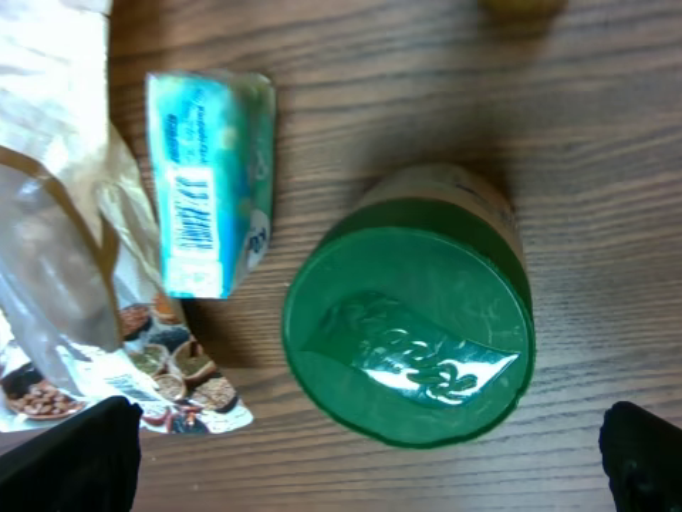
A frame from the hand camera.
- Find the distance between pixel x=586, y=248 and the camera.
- 6.8 in
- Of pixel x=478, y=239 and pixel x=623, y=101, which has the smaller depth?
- Pixel x=478, y=239
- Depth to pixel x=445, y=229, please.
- 4.2 in
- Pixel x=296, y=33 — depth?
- 7.0 in
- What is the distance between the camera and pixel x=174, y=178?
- 6.1 in
